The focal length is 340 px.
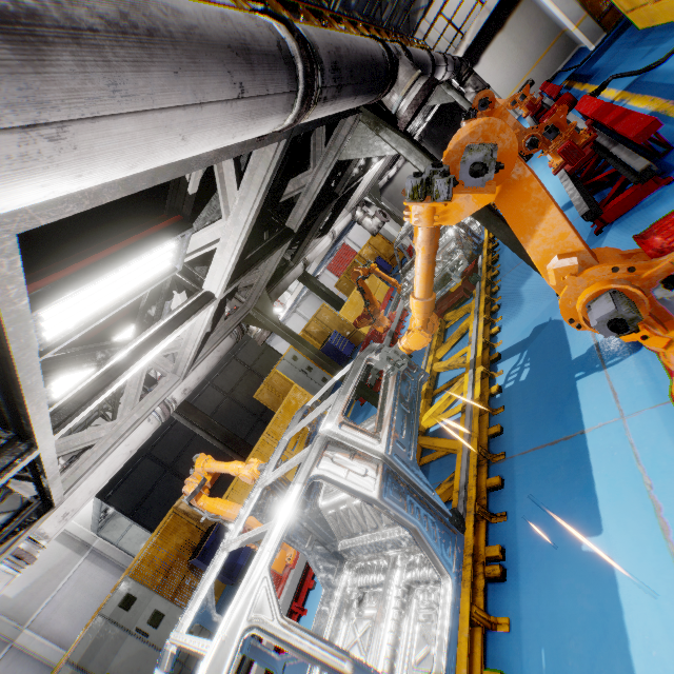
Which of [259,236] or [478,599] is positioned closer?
[478,599]

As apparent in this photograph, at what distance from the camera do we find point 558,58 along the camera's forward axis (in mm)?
15383

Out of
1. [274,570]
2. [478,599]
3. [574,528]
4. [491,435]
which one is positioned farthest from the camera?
[274,570]

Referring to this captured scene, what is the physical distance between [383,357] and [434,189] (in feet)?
5.04

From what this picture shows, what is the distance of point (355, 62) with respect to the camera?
2.41m

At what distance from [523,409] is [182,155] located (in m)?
3.86

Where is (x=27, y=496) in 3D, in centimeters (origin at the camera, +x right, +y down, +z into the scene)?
(-327, 169, 357)

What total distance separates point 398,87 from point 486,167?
97.0 inches

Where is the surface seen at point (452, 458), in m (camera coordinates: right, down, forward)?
(1.43, 1.51, 4.18)

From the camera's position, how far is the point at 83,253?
103 inches

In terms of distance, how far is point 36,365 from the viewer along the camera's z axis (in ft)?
5.36

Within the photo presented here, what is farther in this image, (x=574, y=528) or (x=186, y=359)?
(x=186, y=359)

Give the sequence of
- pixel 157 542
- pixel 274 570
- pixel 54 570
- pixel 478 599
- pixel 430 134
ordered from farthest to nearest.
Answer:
pixel 430 134
pixel 54 570
pixel 157 542
pixel 274 570
pixel 478 599

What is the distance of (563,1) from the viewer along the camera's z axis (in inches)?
464

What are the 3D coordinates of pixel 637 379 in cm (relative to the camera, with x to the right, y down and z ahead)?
(250, 35, 280)

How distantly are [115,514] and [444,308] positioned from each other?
792 inches

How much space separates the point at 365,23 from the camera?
26.1 ft

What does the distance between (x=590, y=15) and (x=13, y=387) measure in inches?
731

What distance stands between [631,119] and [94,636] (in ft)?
40.6

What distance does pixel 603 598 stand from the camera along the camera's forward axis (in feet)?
6.82

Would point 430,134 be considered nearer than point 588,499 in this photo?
No

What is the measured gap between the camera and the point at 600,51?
11266 mm

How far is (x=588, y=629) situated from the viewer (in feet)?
6.73
